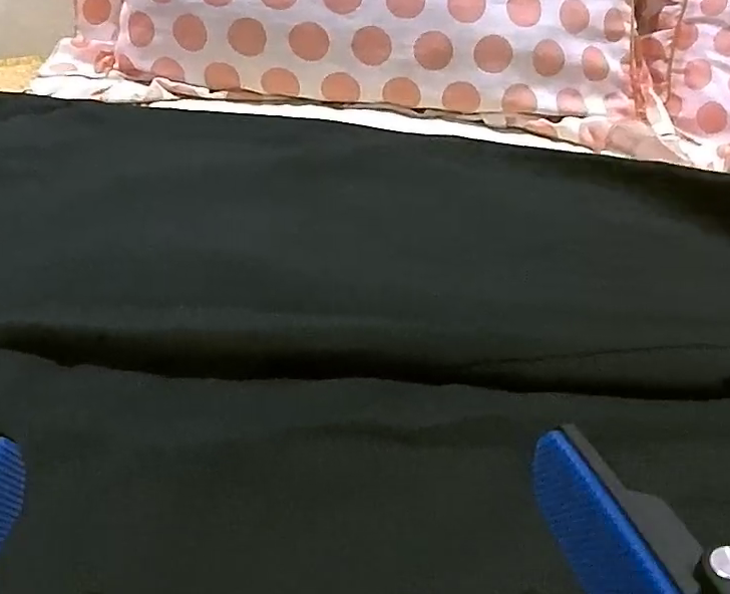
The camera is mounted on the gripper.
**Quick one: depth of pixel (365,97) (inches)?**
17.6 in.

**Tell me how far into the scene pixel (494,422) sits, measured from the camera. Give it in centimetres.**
20.4 cm.

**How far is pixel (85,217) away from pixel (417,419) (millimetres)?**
171 mm.

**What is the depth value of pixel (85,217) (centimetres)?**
25.8 cm.

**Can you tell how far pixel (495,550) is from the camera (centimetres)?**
16.5 cm.

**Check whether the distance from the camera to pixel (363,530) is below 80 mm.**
No.

